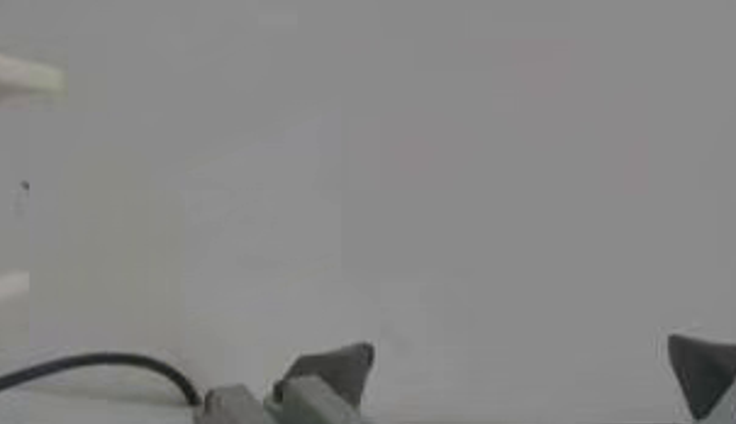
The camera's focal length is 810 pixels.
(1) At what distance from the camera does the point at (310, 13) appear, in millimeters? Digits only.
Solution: 506
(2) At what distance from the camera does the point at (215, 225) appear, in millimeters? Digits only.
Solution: 523
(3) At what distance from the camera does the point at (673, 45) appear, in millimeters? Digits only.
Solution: 487
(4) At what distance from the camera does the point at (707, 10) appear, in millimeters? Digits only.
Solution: 483
